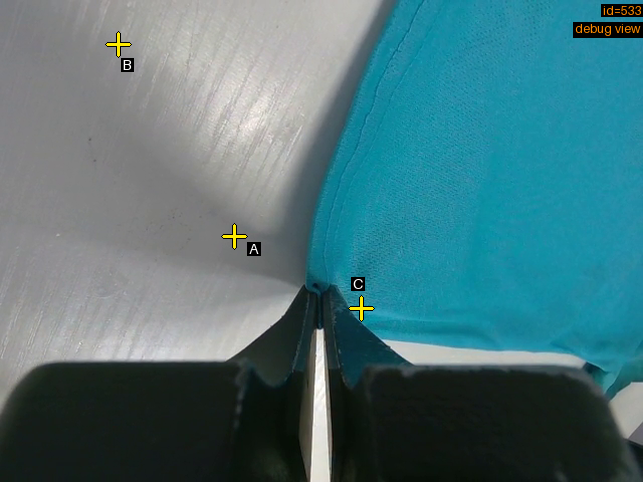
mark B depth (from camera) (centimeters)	9.5
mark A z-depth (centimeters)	13.2
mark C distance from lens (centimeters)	16.5
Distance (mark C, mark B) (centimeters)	12.0
